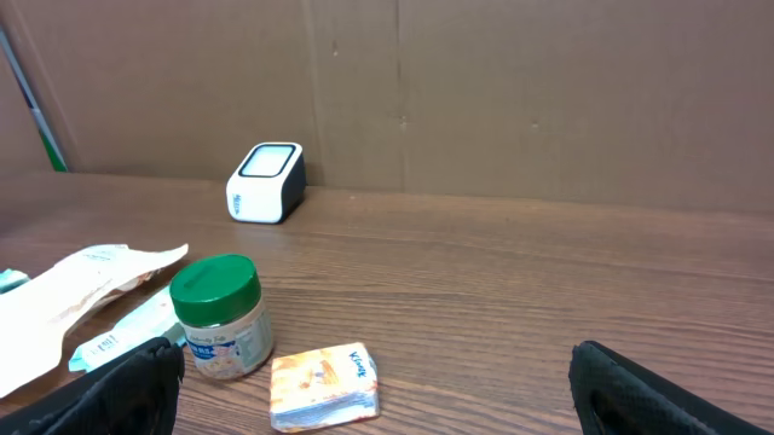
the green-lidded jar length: 10 cm
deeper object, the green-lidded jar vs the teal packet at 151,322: the teal packet
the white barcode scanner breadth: 11 cm
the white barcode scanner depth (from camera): 56 cm
